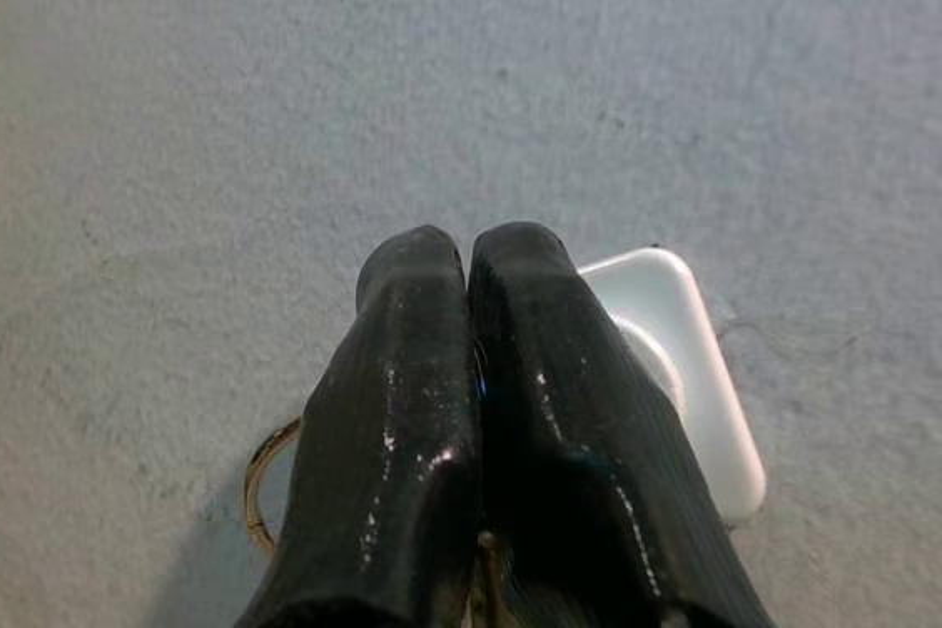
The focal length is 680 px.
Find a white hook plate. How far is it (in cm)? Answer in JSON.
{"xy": [683, 378], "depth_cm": 10.5}
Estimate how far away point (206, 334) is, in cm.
16.2
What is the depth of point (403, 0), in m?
0.150
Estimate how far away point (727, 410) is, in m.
0.102
